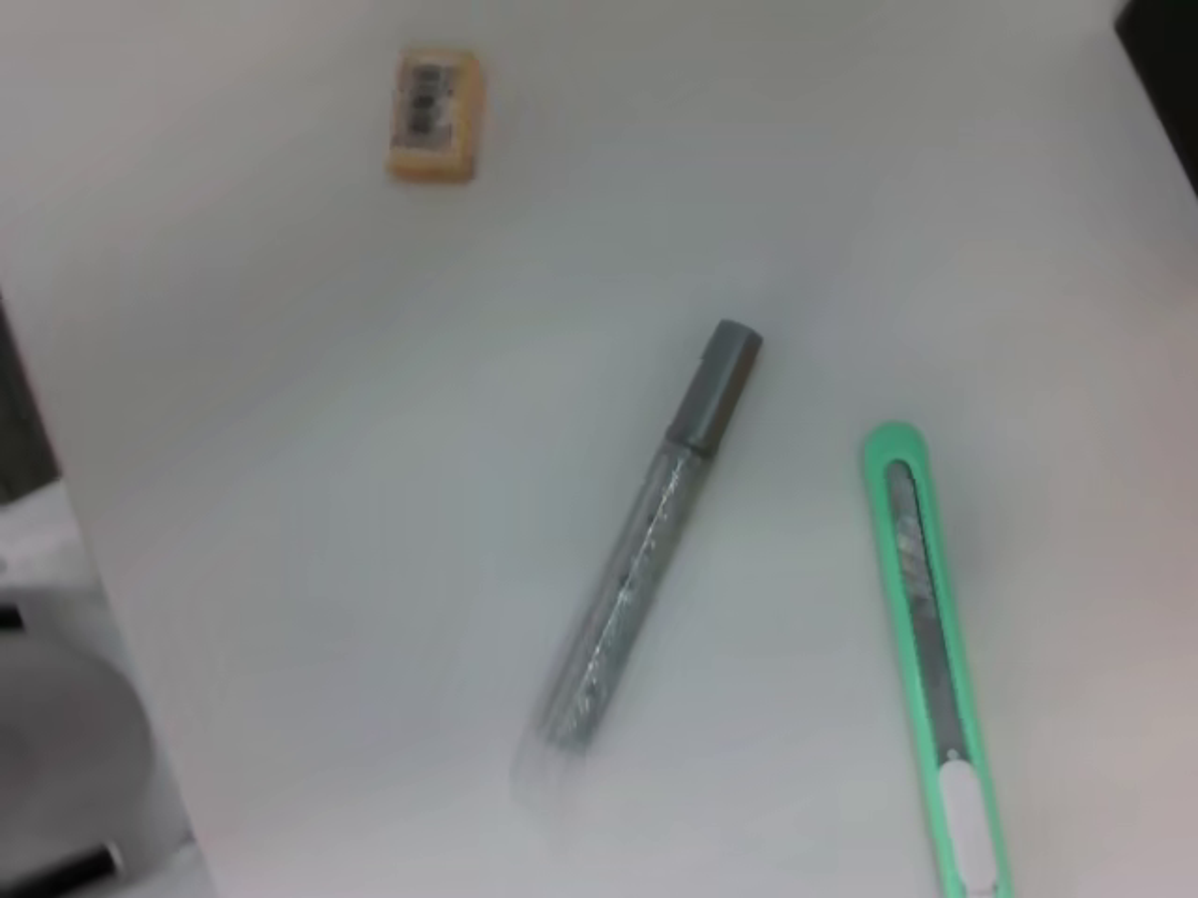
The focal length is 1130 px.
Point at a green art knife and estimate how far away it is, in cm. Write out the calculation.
Pixel: (955, 771)
Edge pixels: (903, 669), (965, 657)
Apparent size = sqrt((965 - 903)**2 + (669 - 657)**2) = 63 px
True size ~ 1.5 cm
Distance from the camera = focal length * true size / apparent size = 1130 * 1.5 / 63 = 26.9 cm
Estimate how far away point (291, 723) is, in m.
0.295
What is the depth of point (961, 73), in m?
0.291
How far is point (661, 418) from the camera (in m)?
0.291
